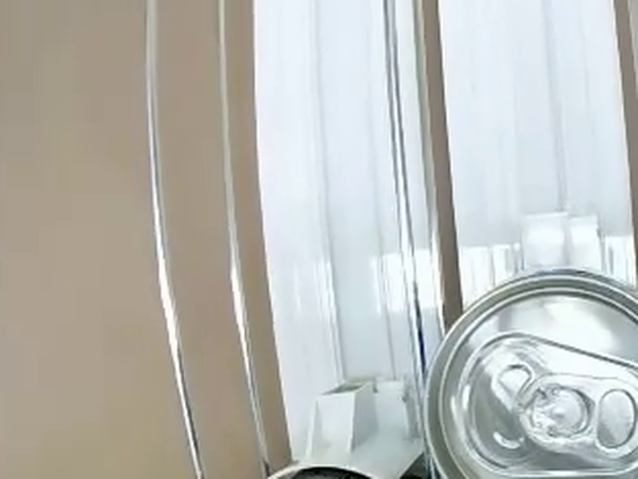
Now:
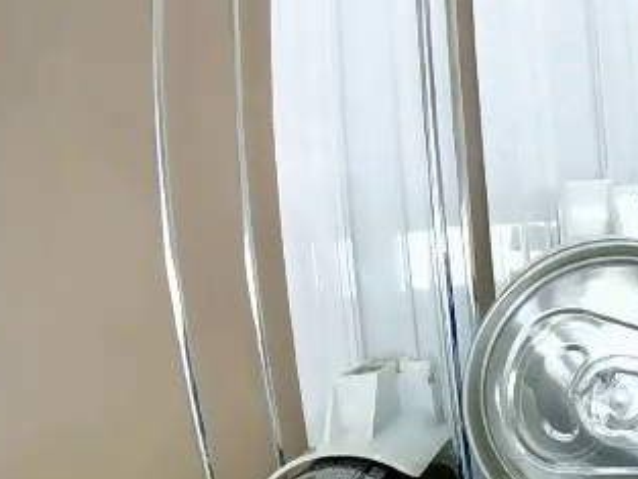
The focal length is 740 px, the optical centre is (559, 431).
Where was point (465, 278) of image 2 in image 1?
[434, 300]
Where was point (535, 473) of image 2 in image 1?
[487, 476]
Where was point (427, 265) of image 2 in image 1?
[400, 288]
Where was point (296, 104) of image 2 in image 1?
[279, 140]
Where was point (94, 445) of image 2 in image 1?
[90, 460]
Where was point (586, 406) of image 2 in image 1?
[529, 417]
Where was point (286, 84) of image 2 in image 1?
[269, 121]
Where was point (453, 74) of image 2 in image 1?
[424, 111]
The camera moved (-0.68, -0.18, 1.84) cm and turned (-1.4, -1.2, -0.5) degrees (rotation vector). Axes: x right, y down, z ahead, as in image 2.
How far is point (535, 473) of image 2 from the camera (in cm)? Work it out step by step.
In image 1: (487, 476)
Lens distortion: small
Corrected for the turn = (487, 476) rotated by (1.4, 1.2, 0.5) degrees = (502, 457)
Parallax in x = 502 - 535 = -33 px
Pixels from centre = 502 - 559 = -57 px
Depth = (focal length * move right - pixels from centre * move ahead) / parallax = (740 * (-0.68) - (-57) * 1.84) / (-33) = (-503.2 - (-104.88)) / (-33) = -398.32 / (-33) = 12.1 cm
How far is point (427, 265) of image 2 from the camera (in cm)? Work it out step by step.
In image 1: (400, 288)
Lens distortion: small
Corrected for the turn = (400, 288) rotated by (1.4, 1.2, 0.5) degrees = (417, 268)
Parallax in x = 417 - 427 = -10 px
Pixels from centre = 417 - 559 = -142 px
Depth = (focal length * move right - pixels from centre * move ahead) / parallax = (740 * (-0.68) - (-142) * 1.84) / (-10) = (-503.2 - (-261.28)) / (-10) = -241.92 / (-10) = 24.2 cm
